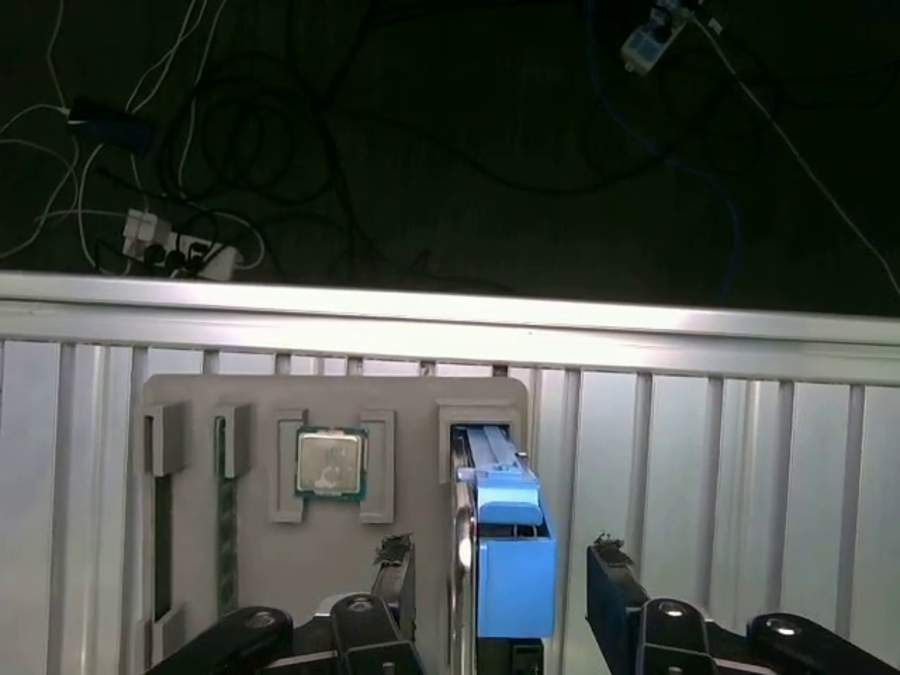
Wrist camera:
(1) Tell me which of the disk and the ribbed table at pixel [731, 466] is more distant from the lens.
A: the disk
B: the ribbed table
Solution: B
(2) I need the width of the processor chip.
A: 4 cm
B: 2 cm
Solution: A
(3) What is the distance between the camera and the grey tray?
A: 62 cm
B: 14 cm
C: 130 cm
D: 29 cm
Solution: D
